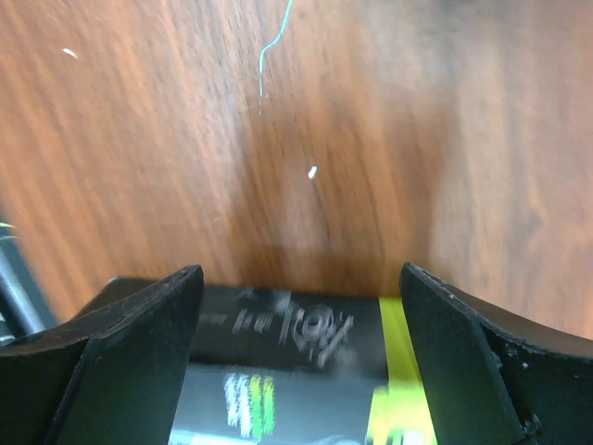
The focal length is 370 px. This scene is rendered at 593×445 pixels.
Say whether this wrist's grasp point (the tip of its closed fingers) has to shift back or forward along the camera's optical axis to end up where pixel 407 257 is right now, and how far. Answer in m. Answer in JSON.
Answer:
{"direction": "forward", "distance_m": 0.020}

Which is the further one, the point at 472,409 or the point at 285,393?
the point at 285,393

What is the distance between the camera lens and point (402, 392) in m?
0.134

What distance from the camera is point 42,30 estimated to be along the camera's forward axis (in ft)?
0.476

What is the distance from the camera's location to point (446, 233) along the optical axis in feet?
0.534

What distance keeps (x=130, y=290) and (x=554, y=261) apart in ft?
0.660

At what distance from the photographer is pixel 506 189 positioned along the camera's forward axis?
0.152 m

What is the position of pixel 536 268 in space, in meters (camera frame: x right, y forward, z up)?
(0.106, 0.165, -0.018)

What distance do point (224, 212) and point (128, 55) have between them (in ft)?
0.247

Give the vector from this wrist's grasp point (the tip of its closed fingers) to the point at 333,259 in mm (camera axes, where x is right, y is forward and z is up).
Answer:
(15, 25, 3)

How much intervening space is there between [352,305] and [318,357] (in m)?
0.037

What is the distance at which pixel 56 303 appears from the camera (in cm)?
20.5

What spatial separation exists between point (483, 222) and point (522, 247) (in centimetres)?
2.2

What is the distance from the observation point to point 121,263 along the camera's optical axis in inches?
7.42

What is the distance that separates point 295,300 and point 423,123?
0.097 m

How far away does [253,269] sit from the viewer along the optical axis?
181mm

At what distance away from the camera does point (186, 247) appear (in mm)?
180

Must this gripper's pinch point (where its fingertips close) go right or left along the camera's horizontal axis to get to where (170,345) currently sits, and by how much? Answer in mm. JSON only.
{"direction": "left", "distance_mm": 40}

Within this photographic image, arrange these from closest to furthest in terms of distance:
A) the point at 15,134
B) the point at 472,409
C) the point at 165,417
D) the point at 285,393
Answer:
the point at 472,409
the point at 165,417
the point at 285,393
the point at 15,134

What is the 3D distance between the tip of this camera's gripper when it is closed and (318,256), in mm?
27

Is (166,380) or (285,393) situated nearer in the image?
(166,380)

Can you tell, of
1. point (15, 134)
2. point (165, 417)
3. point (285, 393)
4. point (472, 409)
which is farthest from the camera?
point (15, 134)

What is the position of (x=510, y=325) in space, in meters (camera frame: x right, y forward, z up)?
(0.048, 0.083, -0.022)

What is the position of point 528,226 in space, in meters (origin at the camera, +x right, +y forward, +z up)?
(0.098, 0.158, 0.001)

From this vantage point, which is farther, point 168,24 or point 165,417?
point 168,24

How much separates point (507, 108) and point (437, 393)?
0.353 ft

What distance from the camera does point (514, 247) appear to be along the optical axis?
6.39 inches
